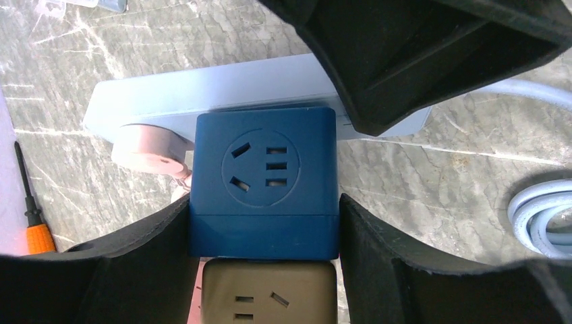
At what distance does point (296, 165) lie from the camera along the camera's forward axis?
11.1 centimetres

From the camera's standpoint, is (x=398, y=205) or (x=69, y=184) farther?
(x=69, y=184)

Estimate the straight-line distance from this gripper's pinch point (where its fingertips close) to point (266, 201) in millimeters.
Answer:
40

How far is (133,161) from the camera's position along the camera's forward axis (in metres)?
0.151

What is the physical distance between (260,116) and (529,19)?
8.5cm

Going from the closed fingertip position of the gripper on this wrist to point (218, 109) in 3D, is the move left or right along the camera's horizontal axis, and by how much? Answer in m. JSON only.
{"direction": "left", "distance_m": 0.024}

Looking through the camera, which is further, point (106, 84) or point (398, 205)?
point (398, 205)

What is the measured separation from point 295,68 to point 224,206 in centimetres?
6.8

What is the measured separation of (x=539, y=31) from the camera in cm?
6.3

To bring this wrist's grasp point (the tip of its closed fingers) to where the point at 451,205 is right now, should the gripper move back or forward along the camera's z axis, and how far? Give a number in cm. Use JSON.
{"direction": "forward", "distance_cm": 5.1}

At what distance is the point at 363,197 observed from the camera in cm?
22.5

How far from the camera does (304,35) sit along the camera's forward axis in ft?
0.252

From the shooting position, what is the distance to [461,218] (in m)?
0.199

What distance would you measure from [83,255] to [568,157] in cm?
24.0

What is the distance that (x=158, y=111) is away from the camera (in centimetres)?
13.7

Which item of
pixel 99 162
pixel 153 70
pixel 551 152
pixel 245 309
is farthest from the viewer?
pixel 99 162

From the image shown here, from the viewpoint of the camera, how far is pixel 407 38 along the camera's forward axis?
8.6cm

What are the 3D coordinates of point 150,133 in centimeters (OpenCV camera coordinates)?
(-6.7, -1.5, 14.4)

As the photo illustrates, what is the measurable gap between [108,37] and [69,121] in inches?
4.89

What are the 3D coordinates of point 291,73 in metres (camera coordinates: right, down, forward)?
(0.003, -0.040, 0.130)

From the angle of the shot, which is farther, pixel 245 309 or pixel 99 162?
pixel 99 162

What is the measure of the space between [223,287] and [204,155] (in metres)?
0.052

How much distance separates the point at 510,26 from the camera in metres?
0.062

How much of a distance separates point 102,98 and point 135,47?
18.1 centimetres

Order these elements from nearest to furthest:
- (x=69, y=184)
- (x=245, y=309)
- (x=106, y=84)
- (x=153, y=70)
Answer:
(x=245, y=309) → (x=106, y=84) → (x=153, y=70) → (x=69, y=184)

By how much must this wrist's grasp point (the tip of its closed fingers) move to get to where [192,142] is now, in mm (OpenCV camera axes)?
(-45, -29, 11)

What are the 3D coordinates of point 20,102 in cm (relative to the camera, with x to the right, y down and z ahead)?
(-36.2, -8.3, 39.3)
